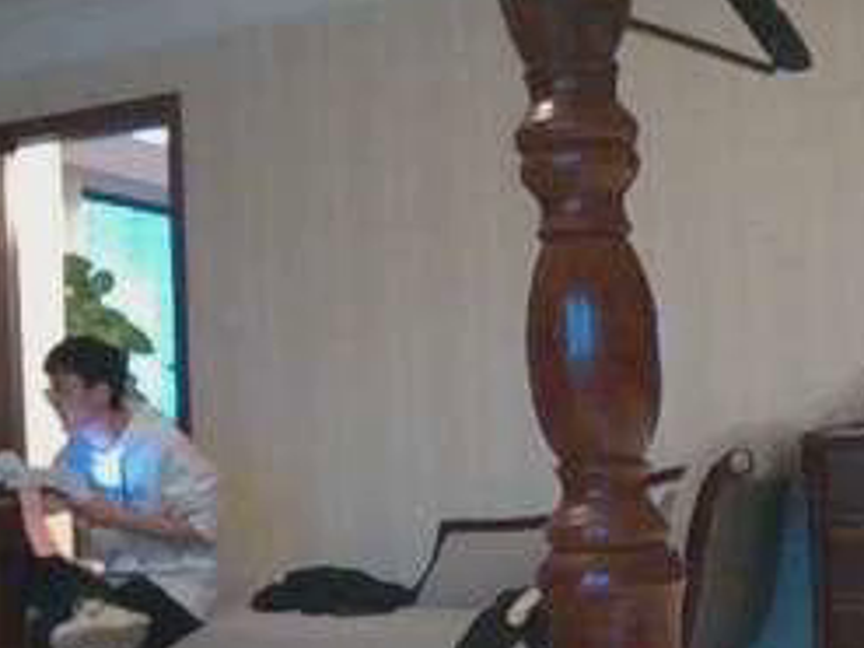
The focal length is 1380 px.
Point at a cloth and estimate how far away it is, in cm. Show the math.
Location: (320, 590)
Edges: (260, 590), (411, 590)
Size in the image = 411 - 260 = 151 px
Real size ≈ 47.5 cm
Depth = focal length · real size / size in the image = 1380 · 47.5 / 151 = 434.1 cm
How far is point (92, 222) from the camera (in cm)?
509.5
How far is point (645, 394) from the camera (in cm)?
81.3
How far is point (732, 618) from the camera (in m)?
3.444
